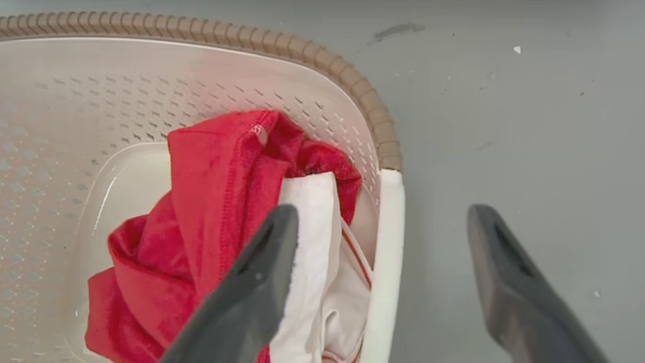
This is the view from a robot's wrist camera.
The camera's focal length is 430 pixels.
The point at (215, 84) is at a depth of 0.286 metres.
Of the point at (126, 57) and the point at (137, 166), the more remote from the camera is the point at (137, 166).
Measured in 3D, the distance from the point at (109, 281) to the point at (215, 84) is 0.150 metres.
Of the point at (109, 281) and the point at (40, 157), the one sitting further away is the point at (40, 157).
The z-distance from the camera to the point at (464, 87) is 0.347 metres.
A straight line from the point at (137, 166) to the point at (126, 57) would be 0.143 metres long.
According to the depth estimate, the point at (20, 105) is 0.326 metres from the camera.
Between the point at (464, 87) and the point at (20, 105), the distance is 0.330 metres.
